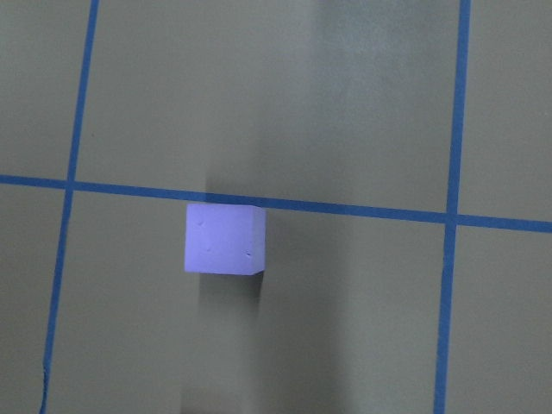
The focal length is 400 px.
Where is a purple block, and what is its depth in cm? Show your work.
Pixel: (225, 233)
Endpoints: (186, 238), (264, 240)
Apparent span = √((264 - 186)² + (240 - 238)²) = 78 px
Physical span ≈ 8.3 cm
Depth = focal length · physical span / apparent span = 400 · 8.3 / 78 = 42.6 cm
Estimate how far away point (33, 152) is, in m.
0.489
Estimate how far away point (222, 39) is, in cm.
46.7
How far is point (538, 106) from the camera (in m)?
0.418
